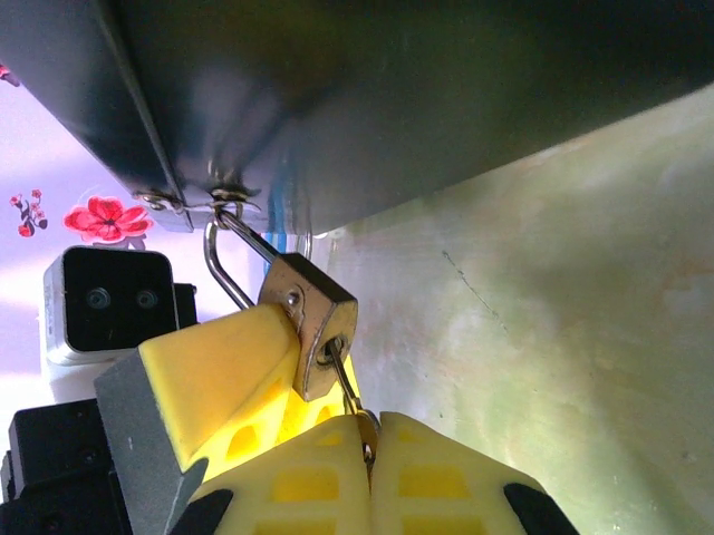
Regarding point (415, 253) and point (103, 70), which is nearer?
point (103, 70)

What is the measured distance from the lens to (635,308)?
7.8cm

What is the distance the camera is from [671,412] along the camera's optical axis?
0.073m

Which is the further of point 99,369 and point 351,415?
point 99,369

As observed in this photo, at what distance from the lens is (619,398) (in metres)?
0.082

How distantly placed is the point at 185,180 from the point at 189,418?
57mm

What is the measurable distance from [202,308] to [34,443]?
1.922ft

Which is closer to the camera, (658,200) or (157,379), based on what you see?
(658,200)

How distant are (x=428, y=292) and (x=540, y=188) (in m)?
0.063

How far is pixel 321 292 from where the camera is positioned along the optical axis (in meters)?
0.102

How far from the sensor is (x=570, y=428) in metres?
0.093

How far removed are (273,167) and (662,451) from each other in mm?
94

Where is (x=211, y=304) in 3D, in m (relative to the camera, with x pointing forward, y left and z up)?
(0.694, 0.238, -0.059)

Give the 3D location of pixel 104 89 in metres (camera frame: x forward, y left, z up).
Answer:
(0.062, 0.037, 0.026)

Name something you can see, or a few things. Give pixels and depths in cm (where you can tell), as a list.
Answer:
- padlock (312, 323): 10.2 cm
- key (348, 392)

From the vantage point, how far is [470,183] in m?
0.128

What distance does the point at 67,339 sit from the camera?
0.150 metres

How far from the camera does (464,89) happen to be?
6.2 cm
